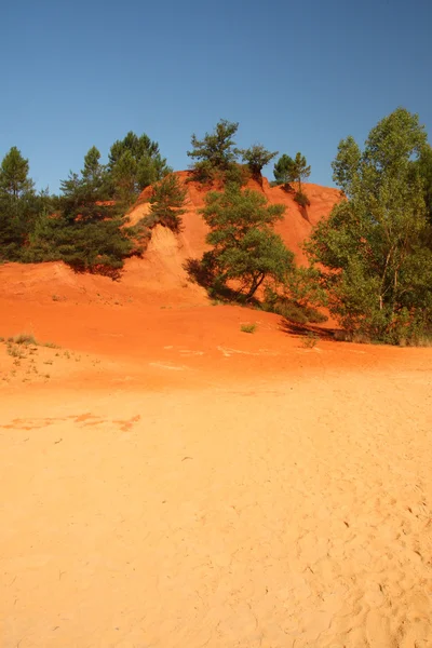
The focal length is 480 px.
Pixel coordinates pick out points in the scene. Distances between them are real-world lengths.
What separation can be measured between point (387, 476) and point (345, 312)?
36.3ft

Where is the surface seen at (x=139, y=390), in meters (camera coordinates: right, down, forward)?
(-1.42, 1.24, 8.91)

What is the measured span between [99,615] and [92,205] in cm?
2435

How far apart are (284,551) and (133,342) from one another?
35.3ft

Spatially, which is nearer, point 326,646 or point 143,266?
point 326,646

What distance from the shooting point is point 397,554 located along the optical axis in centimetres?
392

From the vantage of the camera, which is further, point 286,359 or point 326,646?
point 286,359

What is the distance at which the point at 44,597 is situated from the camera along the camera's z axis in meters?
3.48

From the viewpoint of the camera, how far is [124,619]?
330cm

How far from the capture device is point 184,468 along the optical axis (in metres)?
5.53

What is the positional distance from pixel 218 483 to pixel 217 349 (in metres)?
8.72

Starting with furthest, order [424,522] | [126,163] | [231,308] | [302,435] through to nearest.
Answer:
[126,163] → [231,308] → [302,435] → [424,522]

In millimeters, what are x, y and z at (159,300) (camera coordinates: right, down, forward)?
(-2900, -1187, 24359)

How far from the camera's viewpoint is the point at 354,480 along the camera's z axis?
5.20 meters

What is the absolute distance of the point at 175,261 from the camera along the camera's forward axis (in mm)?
28141

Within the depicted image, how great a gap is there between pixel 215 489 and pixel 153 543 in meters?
1.07

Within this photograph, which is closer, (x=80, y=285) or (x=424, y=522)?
(x=424, y=522)

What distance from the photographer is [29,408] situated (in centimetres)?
736

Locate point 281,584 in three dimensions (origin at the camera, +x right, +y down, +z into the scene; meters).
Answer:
(0.50, 1.99, 3.63)

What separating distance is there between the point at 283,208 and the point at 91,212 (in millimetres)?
10584

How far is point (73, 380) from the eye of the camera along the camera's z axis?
31.0 ft

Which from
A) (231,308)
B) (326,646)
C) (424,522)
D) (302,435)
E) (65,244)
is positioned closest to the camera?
(326,646)

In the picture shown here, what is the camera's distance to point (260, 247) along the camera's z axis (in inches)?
950
